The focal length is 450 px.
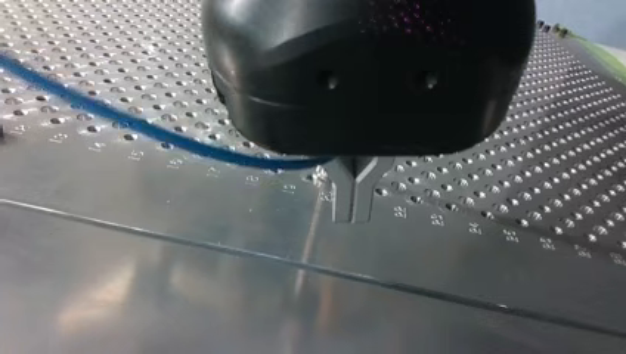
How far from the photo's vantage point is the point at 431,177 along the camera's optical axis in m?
0.274

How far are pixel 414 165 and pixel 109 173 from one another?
173 mm

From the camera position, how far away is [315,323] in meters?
0.166

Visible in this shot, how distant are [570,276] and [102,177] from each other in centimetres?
22.9

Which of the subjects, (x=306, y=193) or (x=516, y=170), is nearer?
(x=306, y=193)

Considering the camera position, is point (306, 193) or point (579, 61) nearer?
point (306, 193)

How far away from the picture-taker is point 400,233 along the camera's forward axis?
221 mm

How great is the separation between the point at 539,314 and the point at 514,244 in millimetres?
48

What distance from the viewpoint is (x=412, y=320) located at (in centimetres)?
17.7

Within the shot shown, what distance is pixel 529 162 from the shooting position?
31.5 centimetres

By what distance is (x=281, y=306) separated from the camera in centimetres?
17.0

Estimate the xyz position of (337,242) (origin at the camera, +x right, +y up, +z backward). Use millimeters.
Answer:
(9, -24, -206)

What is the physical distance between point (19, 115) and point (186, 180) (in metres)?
0.101

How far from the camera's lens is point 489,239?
23.2cm

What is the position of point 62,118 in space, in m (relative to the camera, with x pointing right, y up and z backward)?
(-0.139, 0.039, -0.245)

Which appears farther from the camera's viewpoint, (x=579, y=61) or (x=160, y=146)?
(x=579, y=61)

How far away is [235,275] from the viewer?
178 mm
